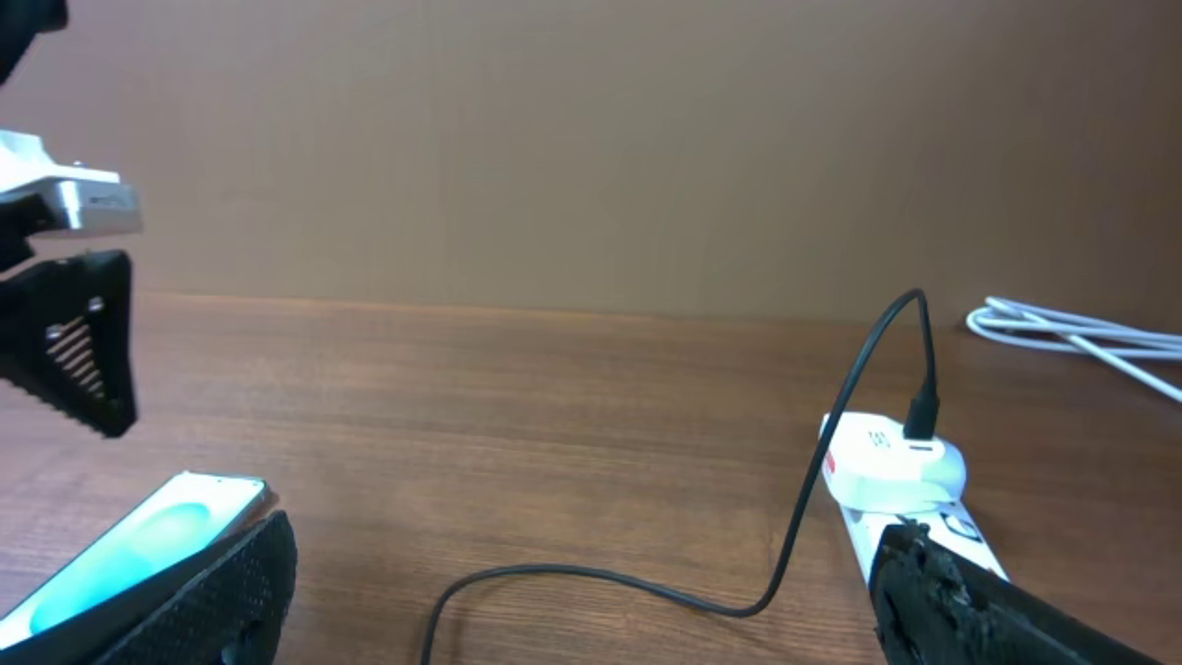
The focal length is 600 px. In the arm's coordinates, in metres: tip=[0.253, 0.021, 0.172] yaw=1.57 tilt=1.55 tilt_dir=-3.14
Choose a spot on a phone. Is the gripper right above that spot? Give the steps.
Phone: at (204, 505)
Spot straight below the gripper: below the image
Error right in the image ~ -0.233 m
Error up in the image ~ 0.206 m
Image right, in the arm's axes = (cos(yaw), sin(yaw)) = (cos(1.57), sin(1.57)) = (0.001, 1.000)
Image up, in the arm's axes = (-sin(yaw), cos(yaw)) = (-1.000, 0.001)
Move = error right * image right + error up * image up = -0.233 * (0.001, 1.000) + 0.206 * (-1.000, 0.001) = (-0.206, -0.233) m
Goal = tip + move = (0.253, 0.021) + (-0.206, -0.233) = (0.047, -0.212) m
Length of the move = sqrt((-0.206)**2 + (-0.233)**2) = 0.311 m
Lined up (within 0.02 m)? 0.311 >= 0.02, so no
